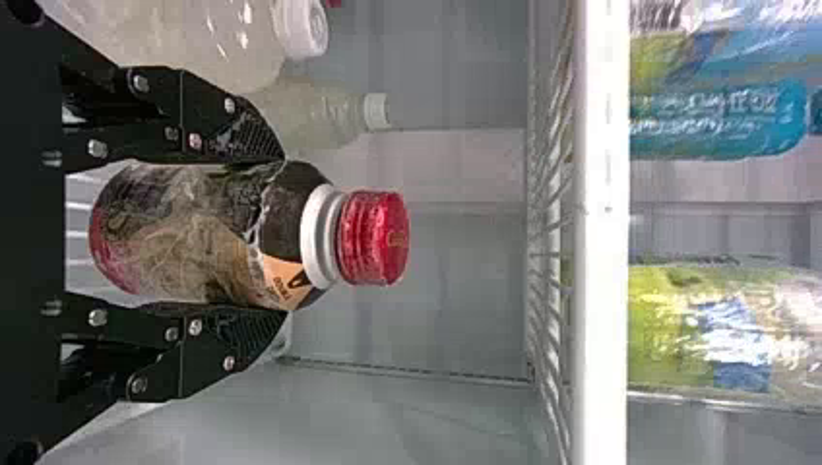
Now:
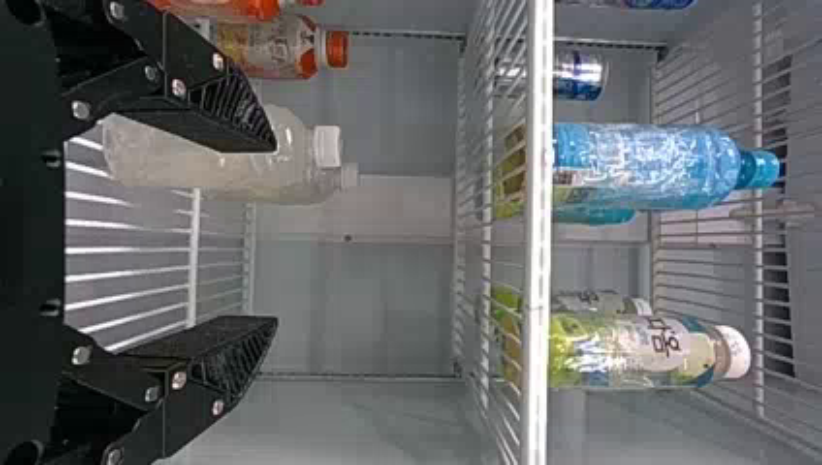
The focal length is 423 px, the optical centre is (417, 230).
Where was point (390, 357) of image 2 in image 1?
[448, 352]
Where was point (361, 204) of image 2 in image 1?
[413, 166]
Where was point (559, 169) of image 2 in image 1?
[653, 1]
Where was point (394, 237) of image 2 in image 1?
[452, 204]
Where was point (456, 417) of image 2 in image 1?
[517, 432]
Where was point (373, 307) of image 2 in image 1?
[427, 289]
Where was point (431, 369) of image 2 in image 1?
[499, 370]
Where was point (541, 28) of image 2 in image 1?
out of view
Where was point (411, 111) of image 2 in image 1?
[473, 52]
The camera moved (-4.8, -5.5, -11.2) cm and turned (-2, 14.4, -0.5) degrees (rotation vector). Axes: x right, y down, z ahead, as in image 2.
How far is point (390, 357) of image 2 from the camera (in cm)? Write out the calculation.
Same point in image 1: (448, 352)
Lens distortion: small
Corrected for the turn = (448, 352) rotated by (2, -14.4, 0.5) degrees = (340, 337)
Shift in x = 340 - 390 = -50 px
Pixels from centre = 340 - 417 = -77 px
Depth = (focal length × move right - pixels from centre × move ahead) / shift = (423 × (-4.8) - (-77) × (-11.2)) / (-50) = (-2030.4 - 862.4) / (-50) = -2892.8 / (-50) = 57.9 cm
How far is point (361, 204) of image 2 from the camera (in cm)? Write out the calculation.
Same point in image 1: (413, 166)
Lens distortion: small
Corrected for the turn = (413, 166) rotated by (2, -14.4, 0.5) degrees = (304, 148)
Shift in x = 304 - 361 = -57 px
Pixels from centre = 304 - 417 = -113 px
Depth = (focal length × move right - pixels from centre × move ahead) / shift = (423 × (-4.8) - (-113) × (-11.2)) / (-57) = (-2030.4 - 1265.6) / (-57) = -3296 / (-57) = 57.8 cm
